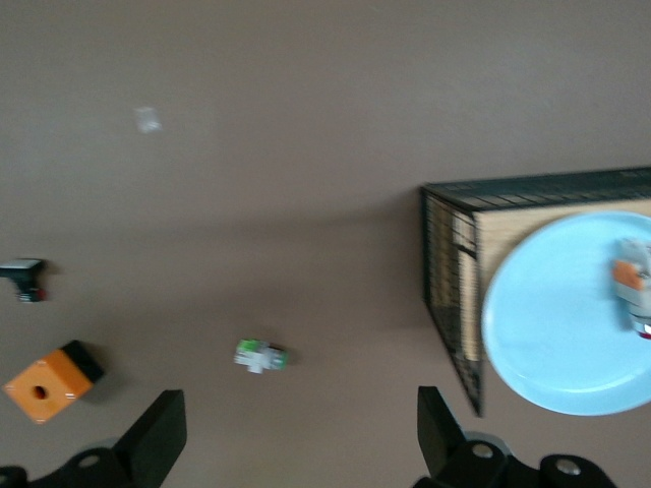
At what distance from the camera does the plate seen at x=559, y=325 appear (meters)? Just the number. 0.34
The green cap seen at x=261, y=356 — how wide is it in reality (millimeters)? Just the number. 44
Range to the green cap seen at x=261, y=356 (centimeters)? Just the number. 53
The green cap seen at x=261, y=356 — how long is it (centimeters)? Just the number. 7
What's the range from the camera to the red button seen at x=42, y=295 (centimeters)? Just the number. 57
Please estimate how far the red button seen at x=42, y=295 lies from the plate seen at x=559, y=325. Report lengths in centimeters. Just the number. 66
